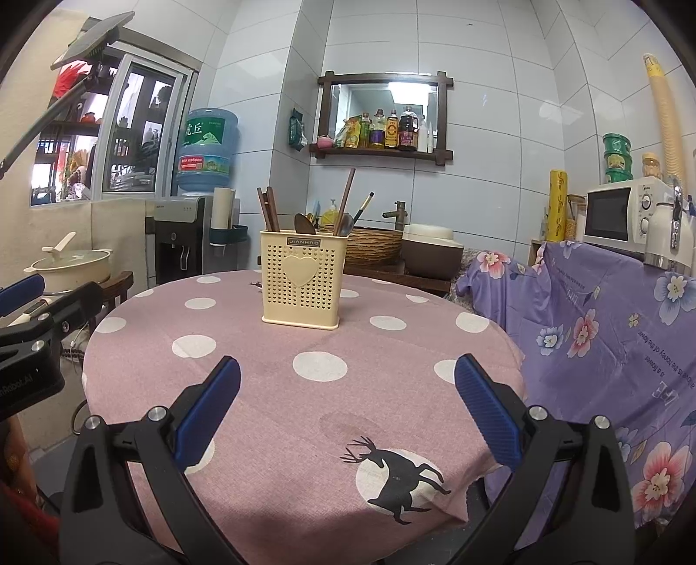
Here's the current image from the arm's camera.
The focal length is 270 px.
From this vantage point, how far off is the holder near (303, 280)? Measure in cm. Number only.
42.8
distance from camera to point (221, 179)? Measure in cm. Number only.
104.9
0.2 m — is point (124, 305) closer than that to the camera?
no
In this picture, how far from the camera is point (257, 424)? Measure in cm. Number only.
21.4
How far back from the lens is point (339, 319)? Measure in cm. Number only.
49.9
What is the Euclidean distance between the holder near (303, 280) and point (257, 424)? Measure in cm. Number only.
25.4
